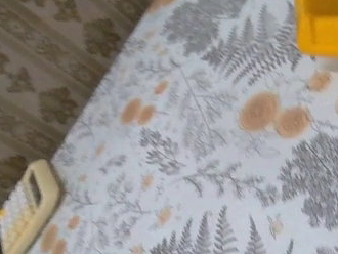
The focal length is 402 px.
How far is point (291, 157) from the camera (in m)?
0.310
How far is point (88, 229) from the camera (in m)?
0.478
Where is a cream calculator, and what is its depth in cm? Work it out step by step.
Pixel: (26, 209)
Edges: (2, 250), (53, 169)
Apparent size = sqrt((53 - 2)^2 + (250 - 169)^2) = 96 px
Actual size ≈ 13.8 cm
Distance = focal length * actual size / apparent size = 402 * 13.8 / 96 = 57.8 cm
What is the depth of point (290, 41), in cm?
37.0
